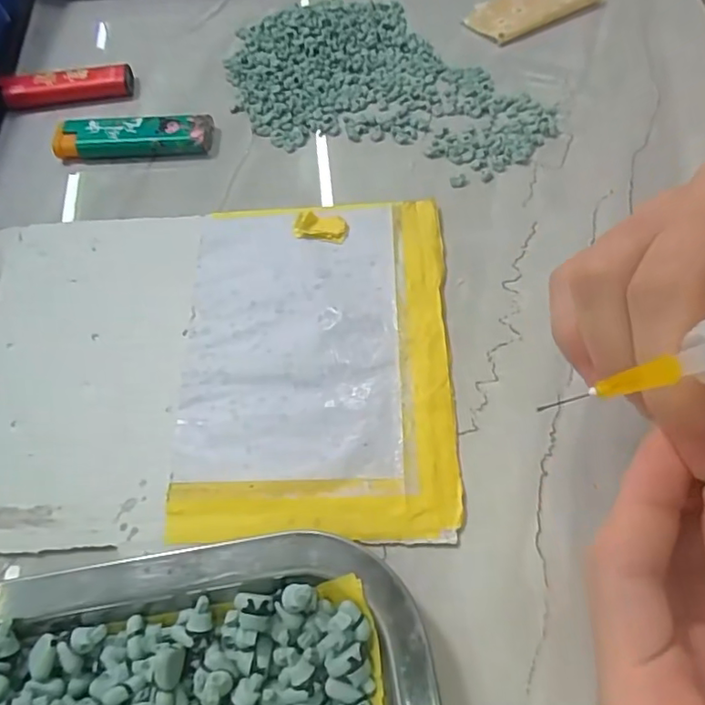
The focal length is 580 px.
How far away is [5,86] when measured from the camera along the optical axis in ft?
1.07

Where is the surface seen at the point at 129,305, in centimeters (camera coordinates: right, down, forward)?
(-9.9, -2.1, 25.6)

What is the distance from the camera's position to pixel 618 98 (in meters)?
0.30

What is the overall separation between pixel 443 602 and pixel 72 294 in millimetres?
204

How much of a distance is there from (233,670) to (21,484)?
112mm

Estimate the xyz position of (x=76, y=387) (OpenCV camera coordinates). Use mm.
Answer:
(-115, 15, 240)

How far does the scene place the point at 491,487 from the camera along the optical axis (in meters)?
0.21

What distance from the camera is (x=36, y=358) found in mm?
248

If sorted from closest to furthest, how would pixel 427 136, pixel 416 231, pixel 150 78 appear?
pixel 416 231
pixel 427 136
pixel 150 78

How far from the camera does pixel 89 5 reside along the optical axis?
383 mm

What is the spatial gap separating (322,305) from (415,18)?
0.689 ft

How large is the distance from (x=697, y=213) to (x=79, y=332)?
0.23 metres

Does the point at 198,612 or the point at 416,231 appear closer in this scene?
the point at 198,612

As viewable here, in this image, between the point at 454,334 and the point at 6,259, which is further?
the point at 6,259

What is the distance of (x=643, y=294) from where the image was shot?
134mm

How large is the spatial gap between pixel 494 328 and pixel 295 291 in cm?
8.6

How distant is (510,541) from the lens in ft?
0.66

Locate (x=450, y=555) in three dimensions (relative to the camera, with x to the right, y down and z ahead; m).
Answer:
(0.034, 0.071, 0.202)

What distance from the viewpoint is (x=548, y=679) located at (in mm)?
182

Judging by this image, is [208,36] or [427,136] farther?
[208,36]

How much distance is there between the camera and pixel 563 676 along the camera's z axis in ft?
0.59

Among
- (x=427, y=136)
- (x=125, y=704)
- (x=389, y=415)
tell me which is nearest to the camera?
(x=125, y=704)

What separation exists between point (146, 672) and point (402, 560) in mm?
87
